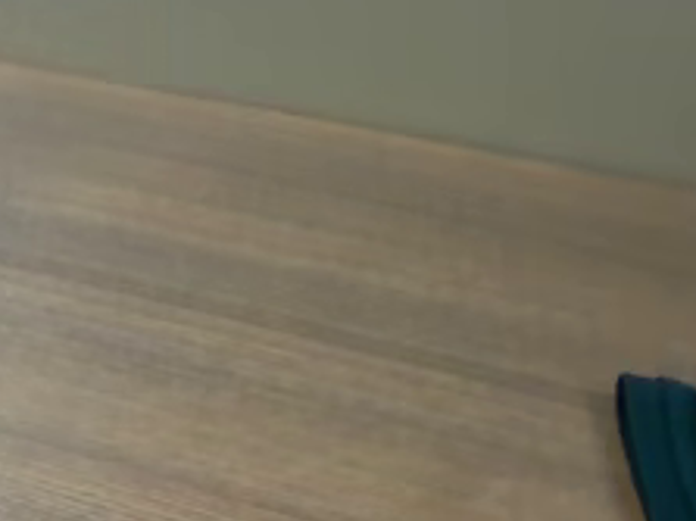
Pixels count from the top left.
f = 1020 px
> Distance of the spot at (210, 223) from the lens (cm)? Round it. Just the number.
52
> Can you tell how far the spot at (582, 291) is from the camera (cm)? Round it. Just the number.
50
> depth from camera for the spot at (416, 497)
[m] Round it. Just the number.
0.37
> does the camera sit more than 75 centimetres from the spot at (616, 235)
No
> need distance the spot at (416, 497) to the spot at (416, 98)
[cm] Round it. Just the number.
31
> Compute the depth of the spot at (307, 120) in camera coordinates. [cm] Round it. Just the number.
64
